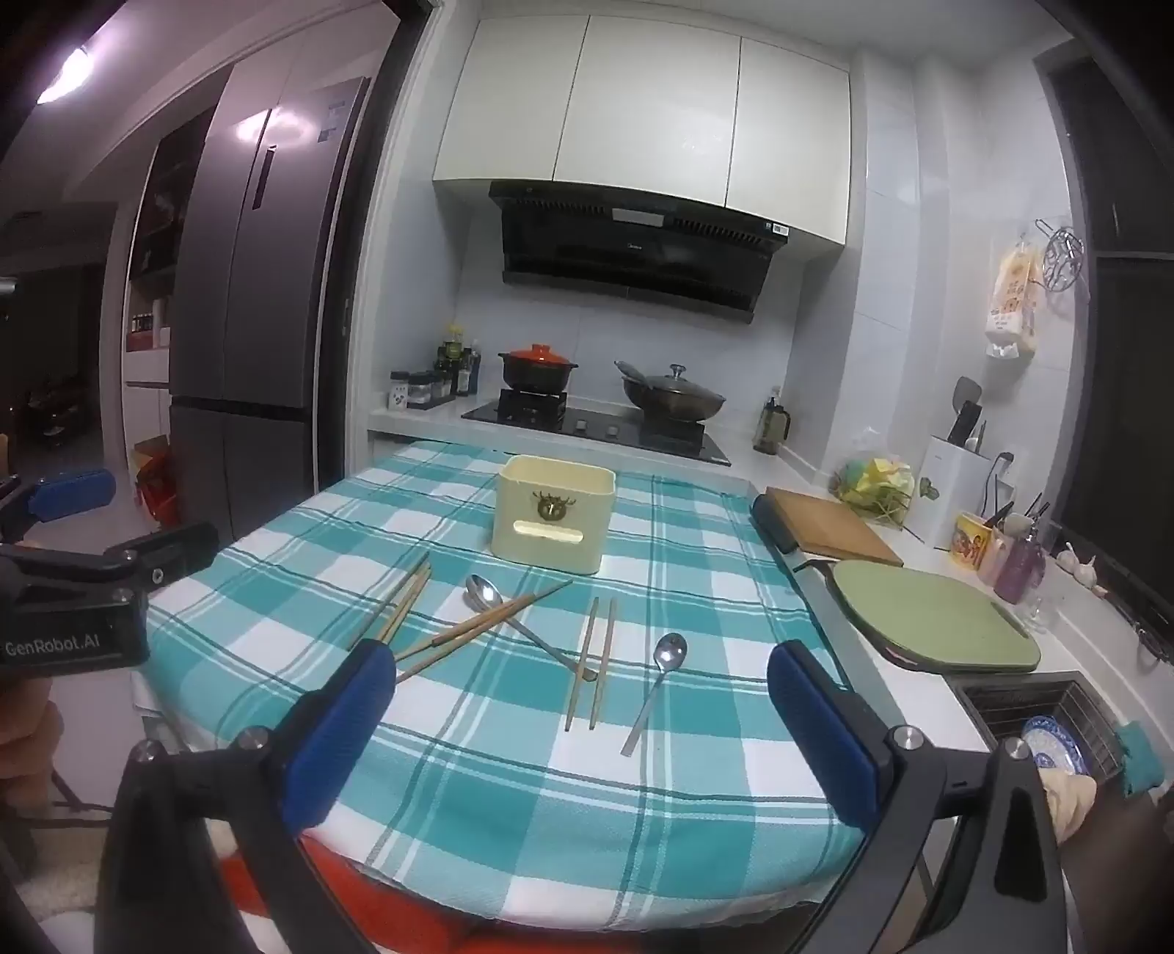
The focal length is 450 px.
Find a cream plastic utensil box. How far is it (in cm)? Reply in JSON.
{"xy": [552, 518], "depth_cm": 61.0}
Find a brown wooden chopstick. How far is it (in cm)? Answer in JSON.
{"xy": [605, 657], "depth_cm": 47.4}
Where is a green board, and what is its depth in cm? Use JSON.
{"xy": [927, 621], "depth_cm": 47.5}
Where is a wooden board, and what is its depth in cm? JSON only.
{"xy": [825, 528], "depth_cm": 75.2}
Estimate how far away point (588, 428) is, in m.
1.277
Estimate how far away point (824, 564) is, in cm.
61.3
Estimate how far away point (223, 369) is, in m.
1.090
